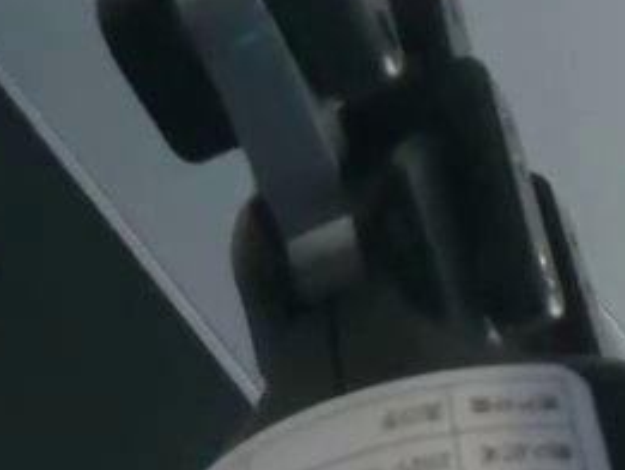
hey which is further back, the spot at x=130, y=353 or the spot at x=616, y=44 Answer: The spot at x=130, y=353.
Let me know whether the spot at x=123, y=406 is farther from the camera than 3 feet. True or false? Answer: True.
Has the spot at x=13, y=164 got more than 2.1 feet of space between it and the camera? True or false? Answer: True.
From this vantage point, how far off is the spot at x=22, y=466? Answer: 4.8 feet.
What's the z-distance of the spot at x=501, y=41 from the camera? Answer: 4.2 feet.
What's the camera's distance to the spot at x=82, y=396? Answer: 4.9 feet.
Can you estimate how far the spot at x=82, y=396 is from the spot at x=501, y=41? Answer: 1.8 feet.
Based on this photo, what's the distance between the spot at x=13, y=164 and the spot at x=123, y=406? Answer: 0.9 feet.
